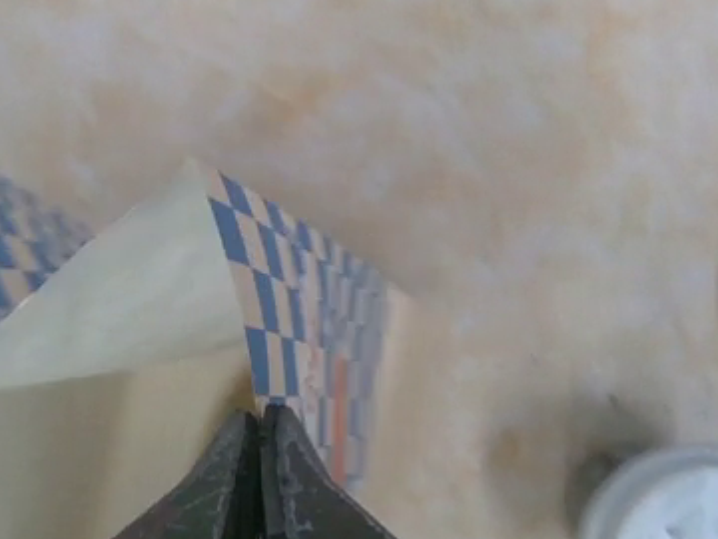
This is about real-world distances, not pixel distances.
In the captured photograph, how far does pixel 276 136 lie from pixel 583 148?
0.154m

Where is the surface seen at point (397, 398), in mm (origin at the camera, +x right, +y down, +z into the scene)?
(19, 65, 439)

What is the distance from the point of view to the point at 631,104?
44.5 centimetres

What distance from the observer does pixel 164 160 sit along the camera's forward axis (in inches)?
17.45

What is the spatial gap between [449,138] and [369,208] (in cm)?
5.3

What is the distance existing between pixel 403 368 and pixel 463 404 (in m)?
0.035

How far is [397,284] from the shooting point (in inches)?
17.39

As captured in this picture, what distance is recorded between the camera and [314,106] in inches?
17.50

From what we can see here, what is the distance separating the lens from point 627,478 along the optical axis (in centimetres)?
34.9

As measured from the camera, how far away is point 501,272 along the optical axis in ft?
1.450

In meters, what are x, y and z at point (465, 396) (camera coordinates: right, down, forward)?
(0.053, 0.064, 0.440)

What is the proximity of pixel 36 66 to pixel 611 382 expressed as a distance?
0.337 meters

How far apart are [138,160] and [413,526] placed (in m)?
0.235

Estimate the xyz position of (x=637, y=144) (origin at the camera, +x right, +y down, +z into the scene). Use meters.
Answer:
(0.137, -0.062, 0.444)

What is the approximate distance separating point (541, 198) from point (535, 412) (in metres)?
0.107

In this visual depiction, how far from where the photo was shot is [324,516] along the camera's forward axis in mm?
94

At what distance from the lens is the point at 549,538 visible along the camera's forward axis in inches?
17.23

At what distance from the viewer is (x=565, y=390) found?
17.33 inches
